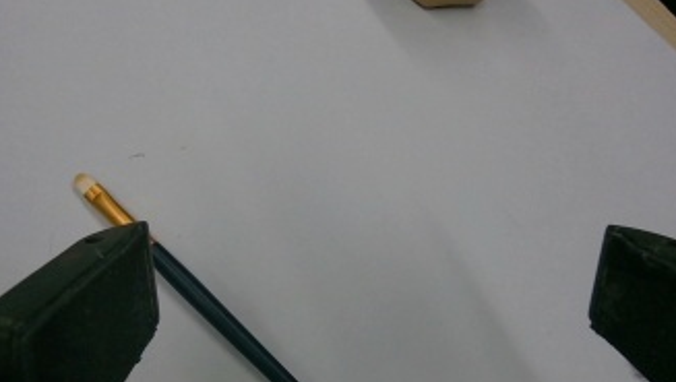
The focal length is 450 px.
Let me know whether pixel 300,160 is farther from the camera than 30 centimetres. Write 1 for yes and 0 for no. 0
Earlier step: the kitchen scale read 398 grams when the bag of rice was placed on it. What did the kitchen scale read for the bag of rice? The scale read 398 grams.
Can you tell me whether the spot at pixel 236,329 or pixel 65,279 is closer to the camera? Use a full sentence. Comparing how far the spot at pixel 236,329 and pixel 65,279 are from the camera, the nearer is pixel 65,279.
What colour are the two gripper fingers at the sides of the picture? Black or very dark
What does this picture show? A gripper's two fingers are above a plain pale surface with a small paintbrush on it, and pieces of wood show at the top edge and top right corner.
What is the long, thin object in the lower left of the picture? A paintbrush
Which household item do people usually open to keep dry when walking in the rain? An umbrella
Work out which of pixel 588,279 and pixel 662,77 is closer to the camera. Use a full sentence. Between pixel 588,279 and pixel 662,77, the one that comes first in depth is pixel 588,279.
